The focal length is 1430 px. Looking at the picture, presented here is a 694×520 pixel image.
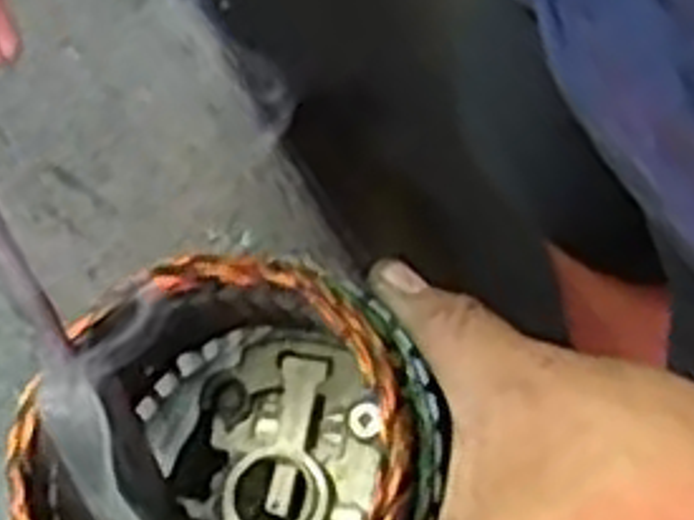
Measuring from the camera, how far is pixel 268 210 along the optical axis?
57.2cm

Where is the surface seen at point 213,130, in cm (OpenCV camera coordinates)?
(-5.6, -5.4, 59.0)

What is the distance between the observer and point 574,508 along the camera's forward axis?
0.380 metres

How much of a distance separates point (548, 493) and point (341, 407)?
10.9 cm

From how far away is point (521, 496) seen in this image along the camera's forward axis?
0.384 metres

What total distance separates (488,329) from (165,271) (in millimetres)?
99

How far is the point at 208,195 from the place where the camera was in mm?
577

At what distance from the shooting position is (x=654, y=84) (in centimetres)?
55.3

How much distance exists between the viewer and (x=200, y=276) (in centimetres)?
43.1

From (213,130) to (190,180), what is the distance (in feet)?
0.079

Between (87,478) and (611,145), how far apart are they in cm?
32.9

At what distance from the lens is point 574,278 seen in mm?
1060

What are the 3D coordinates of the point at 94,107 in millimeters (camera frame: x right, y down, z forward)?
(-105, -63, 588)

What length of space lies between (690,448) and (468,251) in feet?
3.099

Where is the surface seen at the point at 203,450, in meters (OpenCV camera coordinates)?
(-0.050, 0.066, 0.489)

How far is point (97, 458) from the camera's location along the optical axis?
16.02 inches

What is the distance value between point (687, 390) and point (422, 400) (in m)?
0.073

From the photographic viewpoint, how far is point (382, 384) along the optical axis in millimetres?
403
